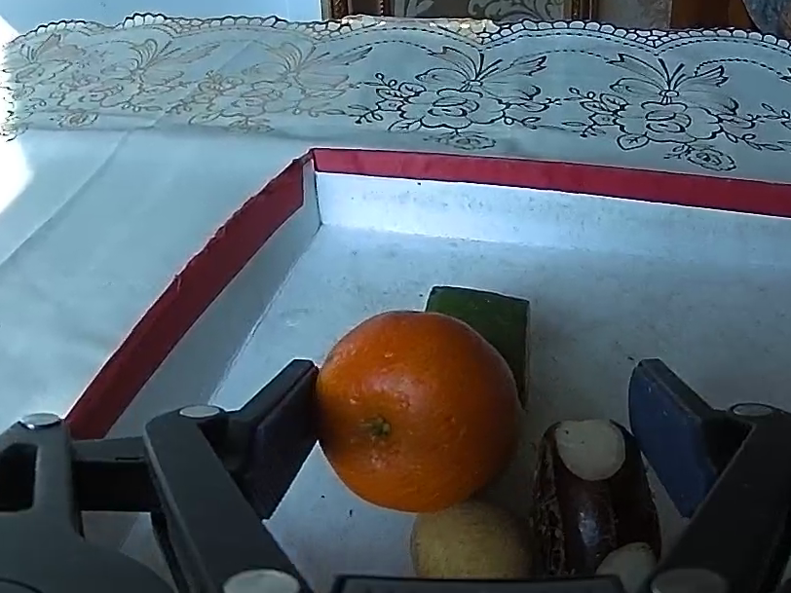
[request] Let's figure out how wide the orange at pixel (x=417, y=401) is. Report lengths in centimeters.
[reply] roughly 3.8cm
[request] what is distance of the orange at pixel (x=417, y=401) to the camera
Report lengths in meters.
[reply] roughly 0.129m
